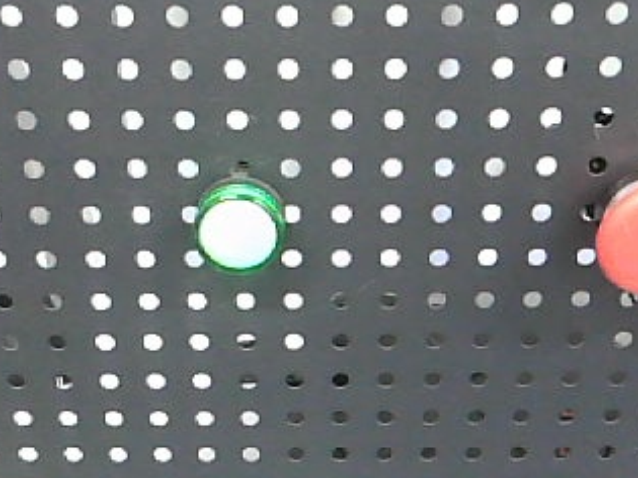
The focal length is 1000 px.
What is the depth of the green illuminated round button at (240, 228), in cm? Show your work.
Real size ≈ 2.6 cm
Opposite edges: (197, 228), (284, 228)
Size in the image = 284 − 197 = 87 px
Distance from the camera = focal length × real size ÷ size in the image = 1000 × 2.6 ÷ 87 = 29.9 cm
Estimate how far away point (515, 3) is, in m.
0.285
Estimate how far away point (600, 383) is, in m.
0.344
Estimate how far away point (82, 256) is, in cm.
32.0
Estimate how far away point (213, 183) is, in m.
0.309
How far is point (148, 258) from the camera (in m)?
0.321
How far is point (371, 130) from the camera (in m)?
0.302
